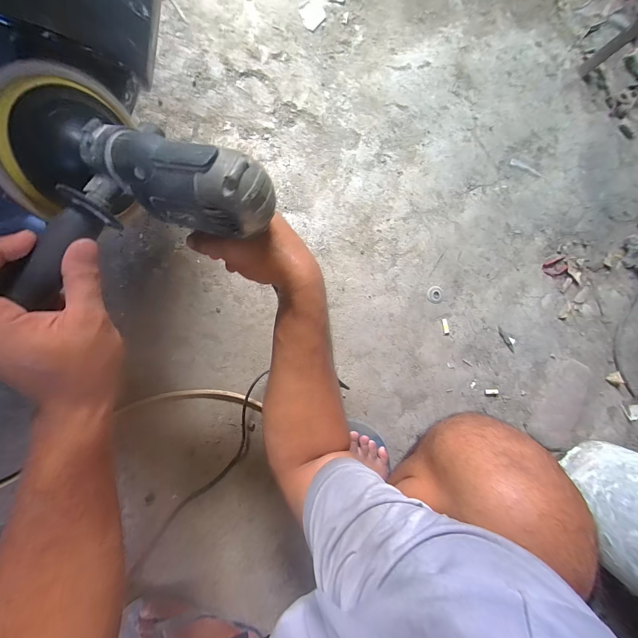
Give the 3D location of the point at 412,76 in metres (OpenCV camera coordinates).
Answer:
(0.207, -0.537, 0.610)

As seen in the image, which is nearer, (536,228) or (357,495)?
(357,495)

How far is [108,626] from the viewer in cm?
22.4

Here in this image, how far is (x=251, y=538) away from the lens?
571mm

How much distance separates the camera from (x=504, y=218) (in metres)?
0.640

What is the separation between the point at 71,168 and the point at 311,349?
11.16 inches

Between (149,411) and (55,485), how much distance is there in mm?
383

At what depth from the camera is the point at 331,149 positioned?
1.968 feet

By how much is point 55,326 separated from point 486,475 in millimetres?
342

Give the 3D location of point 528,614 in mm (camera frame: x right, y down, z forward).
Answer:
(109, 153, 143)

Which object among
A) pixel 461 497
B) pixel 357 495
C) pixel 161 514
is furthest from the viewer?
pixel 161 514

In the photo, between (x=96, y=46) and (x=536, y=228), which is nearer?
(x=96, y=46)

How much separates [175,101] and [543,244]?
0.869 metres

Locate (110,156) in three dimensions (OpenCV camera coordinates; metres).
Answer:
(-0.170, -0.133, 0.225)

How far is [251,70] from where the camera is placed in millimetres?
570

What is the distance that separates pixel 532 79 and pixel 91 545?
1080 mm

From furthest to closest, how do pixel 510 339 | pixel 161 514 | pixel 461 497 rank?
pixel 510 339 → pixel 161 514 → pixel 461 497

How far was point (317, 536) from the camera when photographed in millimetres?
246

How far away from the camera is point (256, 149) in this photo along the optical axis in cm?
58.4

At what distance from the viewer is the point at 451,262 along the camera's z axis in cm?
62.0

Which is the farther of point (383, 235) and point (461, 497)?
point (383, 235)

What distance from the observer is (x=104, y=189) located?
0.233 meters

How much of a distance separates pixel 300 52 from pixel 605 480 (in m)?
1.039
